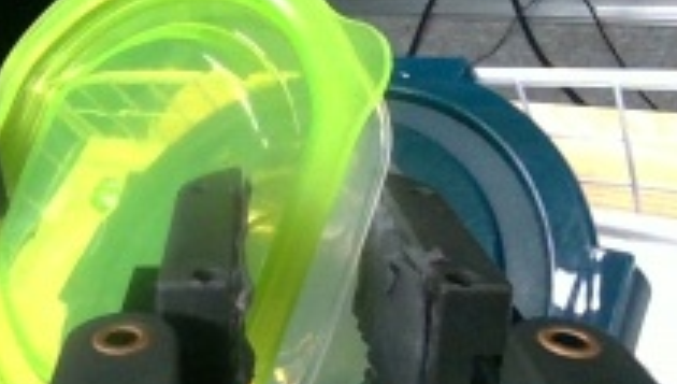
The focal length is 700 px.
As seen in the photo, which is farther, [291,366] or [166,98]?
[166,98]

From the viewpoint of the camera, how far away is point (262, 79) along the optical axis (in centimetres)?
12.3

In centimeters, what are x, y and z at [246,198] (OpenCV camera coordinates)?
(-1.4, 0.1, 10.2)

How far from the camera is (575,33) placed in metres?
1.403

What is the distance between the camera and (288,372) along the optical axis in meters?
0.104

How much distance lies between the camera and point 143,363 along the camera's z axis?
0.063 meters

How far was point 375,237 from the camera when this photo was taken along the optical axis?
0.316 feet

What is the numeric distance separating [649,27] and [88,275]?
1.395m

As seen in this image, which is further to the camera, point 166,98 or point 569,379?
point 166,98

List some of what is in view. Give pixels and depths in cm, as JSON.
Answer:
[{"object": "lid", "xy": [166, 117], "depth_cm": 13.7}]

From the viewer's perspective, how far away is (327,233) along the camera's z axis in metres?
0.102

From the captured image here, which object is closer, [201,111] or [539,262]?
[201,111]

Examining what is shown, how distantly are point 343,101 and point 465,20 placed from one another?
147.1cm

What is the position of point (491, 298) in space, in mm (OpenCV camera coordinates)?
(15, 11, 75)

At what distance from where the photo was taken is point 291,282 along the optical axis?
0.335ft

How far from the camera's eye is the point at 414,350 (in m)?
0.078

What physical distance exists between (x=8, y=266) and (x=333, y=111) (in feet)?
0.302

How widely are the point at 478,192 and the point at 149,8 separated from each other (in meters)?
0.091
